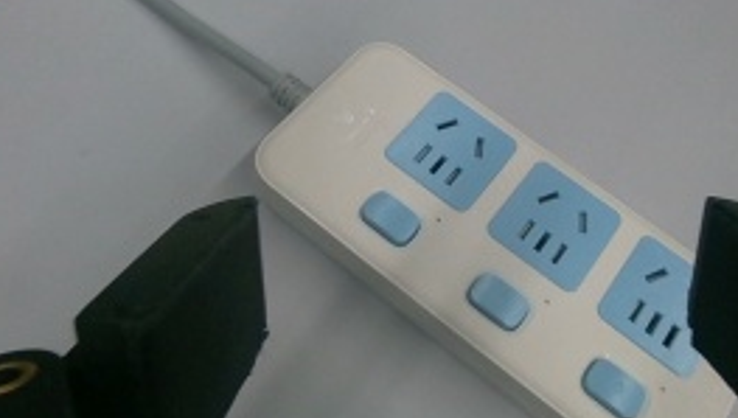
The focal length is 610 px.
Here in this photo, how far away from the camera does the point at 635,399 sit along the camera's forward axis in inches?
6.75

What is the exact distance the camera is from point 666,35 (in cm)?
25.9

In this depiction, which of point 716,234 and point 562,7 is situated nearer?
point 716,234

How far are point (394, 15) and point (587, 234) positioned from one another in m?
0.127

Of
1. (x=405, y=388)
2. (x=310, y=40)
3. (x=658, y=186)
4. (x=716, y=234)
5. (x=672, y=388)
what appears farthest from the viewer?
(x=310, y=40)

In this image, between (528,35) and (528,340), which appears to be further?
(528,35)

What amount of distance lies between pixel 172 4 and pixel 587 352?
20.4 cm

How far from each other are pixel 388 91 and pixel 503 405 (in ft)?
0.370

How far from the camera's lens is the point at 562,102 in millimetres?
244

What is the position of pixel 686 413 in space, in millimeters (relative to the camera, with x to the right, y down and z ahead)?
(93, 60, 172)

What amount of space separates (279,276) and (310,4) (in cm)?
11.9

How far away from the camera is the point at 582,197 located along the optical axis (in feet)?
0.645

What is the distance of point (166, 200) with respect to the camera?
0.736 feet

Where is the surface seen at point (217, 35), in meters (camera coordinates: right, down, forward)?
(-0.058, -0.067, 0.239)

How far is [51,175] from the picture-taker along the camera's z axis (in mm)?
227

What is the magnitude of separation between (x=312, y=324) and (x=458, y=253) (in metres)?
0.057

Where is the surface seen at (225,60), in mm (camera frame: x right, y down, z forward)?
(-56, -59, 247)

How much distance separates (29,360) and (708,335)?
0.097m

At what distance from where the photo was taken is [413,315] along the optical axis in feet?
0.650

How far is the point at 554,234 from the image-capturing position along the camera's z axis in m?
0.192

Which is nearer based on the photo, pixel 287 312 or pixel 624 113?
pixel 287 312

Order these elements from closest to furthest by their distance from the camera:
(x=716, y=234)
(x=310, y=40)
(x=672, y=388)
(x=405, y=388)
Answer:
(x=716, y=234) < (x=672, y=388) < (x=405, y=388) < (x=310, y=40)

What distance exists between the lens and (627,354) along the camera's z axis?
0.178 metres
